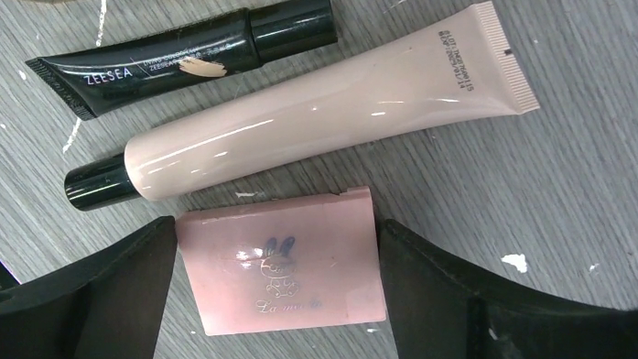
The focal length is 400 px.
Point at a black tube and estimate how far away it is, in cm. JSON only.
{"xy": [113, 75], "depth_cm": 12.4}
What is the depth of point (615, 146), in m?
0.132
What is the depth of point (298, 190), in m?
0.149
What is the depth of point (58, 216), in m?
0.164
